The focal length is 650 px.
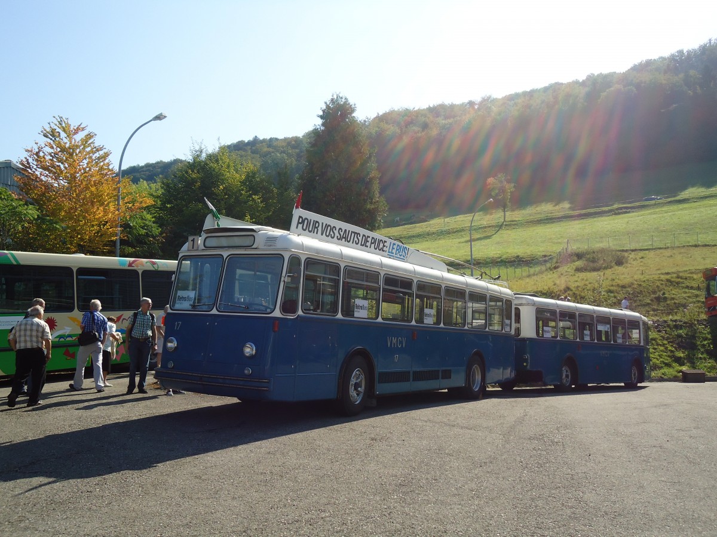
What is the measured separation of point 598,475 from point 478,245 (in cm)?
6311

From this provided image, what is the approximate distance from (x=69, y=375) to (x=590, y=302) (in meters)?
31.8

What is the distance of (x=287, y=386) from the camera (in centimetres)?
914

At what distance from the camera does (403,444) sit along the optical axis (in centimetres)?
834

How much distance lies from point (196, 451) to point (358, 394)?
12.9 ft

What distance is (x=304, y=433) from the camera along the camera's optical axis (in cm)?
887

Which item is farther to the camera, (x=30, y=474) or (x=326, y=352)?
(x=326, y=352)

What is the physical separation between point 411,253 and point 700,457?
24.2 feet

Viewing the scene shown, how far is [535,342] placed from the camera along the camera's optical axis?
1922cm

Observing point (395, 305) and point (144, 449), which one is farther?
point (395, 305)

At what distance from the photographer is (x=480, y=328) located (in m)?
16.0

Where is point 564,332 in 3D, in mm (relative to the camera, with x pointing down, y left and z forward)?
(2068, -6628, 20797)

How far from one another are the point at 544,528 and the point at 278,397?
4558 millimetres

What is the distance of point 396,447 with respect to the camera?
26.7 ft

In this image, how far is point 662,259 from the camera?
49.8 meters

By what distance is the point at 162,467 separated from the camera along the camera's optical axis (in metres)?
6.70

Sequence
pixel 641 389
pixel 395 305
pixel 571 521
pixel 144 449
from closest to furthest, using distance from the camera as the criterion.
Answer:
1. pixel 571 521
2. pixel 144 449
3. pixel 395 305
4. pixel 641 389

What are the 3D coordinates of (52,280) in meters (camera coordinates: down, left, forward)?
(0.28, 7.42, 15.69)

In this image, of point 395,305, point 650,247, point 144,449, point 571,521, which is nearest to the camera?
point 571,521

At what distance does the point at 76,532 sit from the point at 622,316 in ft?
76.2

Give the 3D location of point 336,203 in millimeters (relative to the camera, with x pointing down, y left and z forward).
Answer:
(-4885, 1628, 48219)

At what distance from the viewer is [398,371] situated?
12.2m

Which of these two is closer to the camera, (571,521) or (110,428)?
(571,521)
